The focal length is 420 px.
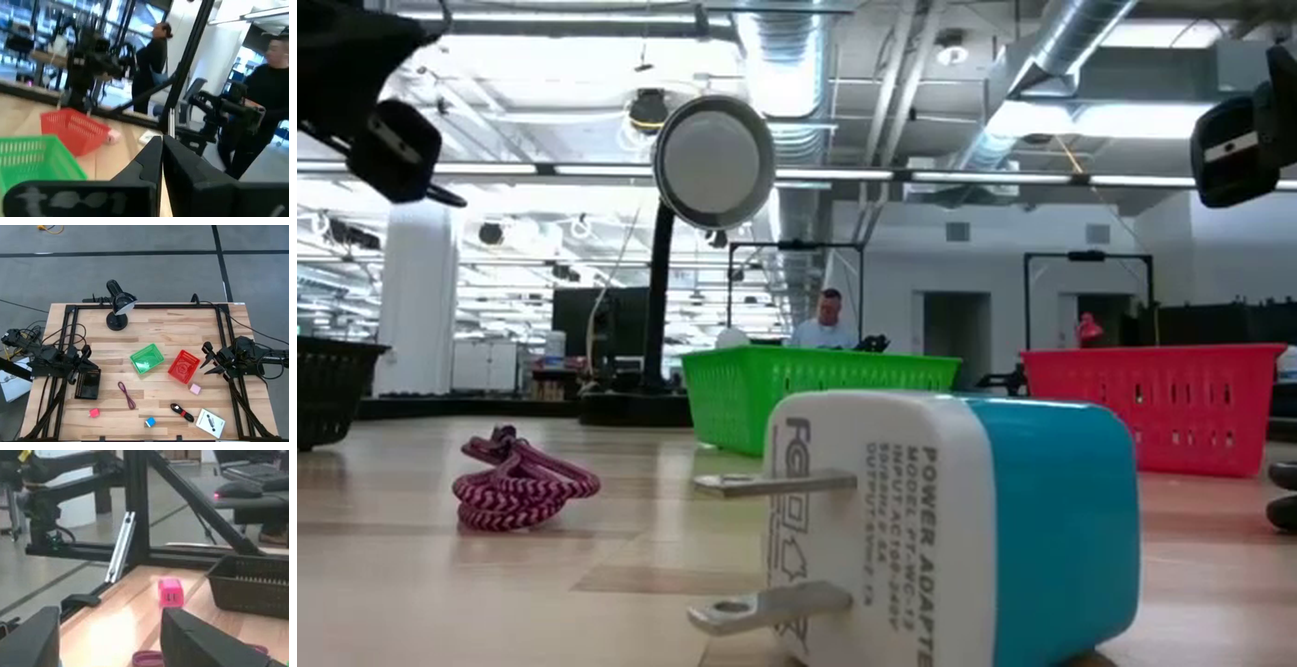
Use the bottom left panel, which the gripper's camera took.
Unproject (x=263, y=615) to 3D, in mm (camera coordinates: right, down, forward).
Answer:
(160, 77, 612)

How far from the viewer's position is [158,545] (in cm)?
89.9

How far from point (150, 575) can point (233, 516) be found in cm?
43.9

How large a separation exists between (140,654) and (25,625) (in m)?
0.428

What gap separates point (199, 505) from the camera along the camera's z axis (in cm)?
77.2

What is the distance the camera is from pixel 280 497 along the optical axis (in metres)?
1.148

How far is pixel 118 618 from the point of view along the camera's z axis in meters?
0.611

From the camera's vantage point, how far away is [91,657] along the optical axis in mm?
506

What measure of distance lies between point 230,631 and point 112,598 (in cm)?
20.4

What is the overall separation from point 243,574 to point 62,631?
0.313 m

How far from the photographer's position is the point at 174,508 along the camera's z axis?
0.912 meters

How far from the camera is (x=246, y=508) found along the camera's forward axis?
1.139 metres

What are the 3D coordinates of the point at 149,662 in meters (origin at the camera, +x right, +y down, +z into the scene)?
(0.004, 0.121, 0.496)

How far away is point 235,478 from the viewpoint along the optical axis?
1265 mm

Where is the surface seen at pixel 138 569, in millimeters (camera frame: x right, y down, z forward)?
(-16, 22, 823)

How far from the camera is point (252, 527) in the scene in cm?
118.1

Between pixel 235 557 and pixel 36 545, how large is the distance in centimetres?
46.1
